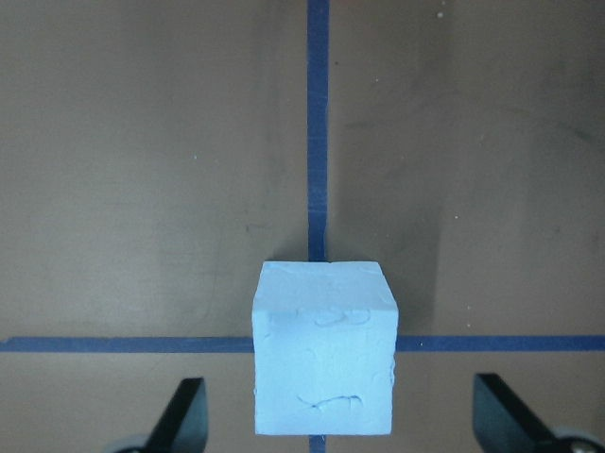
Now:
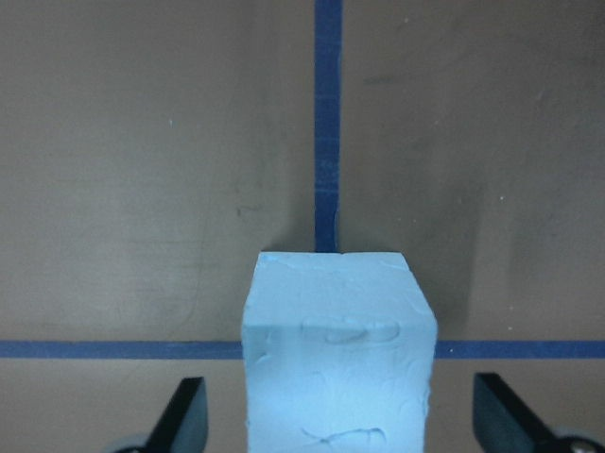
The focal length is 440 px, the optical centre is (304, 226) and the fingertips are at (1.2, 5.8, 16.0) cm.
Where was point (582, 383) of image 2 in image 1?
[532, 372]
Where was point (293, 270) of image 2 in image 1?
[291, 274]
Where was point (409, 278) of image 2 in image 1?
[382, 280]
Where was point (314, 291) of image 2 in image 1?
[306, 289]
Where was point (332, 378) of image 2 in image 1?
[320, 354]
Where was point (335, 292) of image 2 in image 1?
[322, 289]
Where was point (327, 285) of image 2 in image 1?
[317, 284]
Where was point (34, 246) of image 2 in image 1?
[80, 257]
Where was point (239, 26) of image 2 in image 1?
[250, 85]
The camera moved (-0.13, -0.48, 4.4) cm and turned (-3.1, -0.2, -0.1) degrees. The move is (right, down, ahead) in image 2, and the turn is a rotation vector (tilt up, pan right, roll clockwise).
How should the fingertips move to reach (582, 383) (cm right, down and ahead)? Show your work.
In image 1: (532, 372)
Lens distortion: small
Without the rotation = (532, 372) rotated by (3.1, 0.2, 0.1) degrees = (530, 347)
Parallax in x = 530 - 582 = -52 px
Pixels from centre = 530 - 304 = 226 px
Depth = (focal length × move right - pixels from centre × move ahead) / parallax = (440 × (-0.13) - 226 × 4.4) / (-52) = (-57.2 - 994.4) / (-52) = -1051.6 / (-52) = 20.2 cm
Right of the camera ≈ 12.9 cm
Down from the camera ≈ 7.3 cm
From the fingertips = (right, down, depth) - fingertips = (12.9, 7.3, 20.2) - (1.2, 5.8, 16.0) = (11.7, 1.5, 4.2) cm
Would the fingertips close on that exact spot? no
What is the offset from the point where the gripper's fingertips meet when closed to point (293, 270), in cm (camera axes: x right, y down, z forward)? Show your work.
In image 1: (291, 274)
Lens distortion: small
Without the rotation = (291, 274) rotated by (3.1, 0.2, 0.1) degrees = (293, 250)
Parallax in y = 250 - 270 = -20 px
Pixels from centre = 250 - 226 = 24 px
Depth = (focal length × move down - pixels from centre × move ahead) / parallax = (440 × (-0.48) - 24 × 4.4) / (-20) = (-211.2 - 105.6) / (-20) = -316.8 / (-20) = 15.8 cm
Right of the camera = (x - centre x) × depth / focal length = (293 - 304) × 15.8 / 440 = -0.4 cm
Down from the camera = (y - centre y) × depth / focal length = (270 - 226) × 15.8 / 440 = 1.6 cm
From the fingertips = (right, down, depth) - fingertips = (-0.4, 1.6, 15.8) - (1.2, 5.8, 16.0) = (-1.6, -4.2, -0.2) cm
Would the fingertips close on that exact spot? no
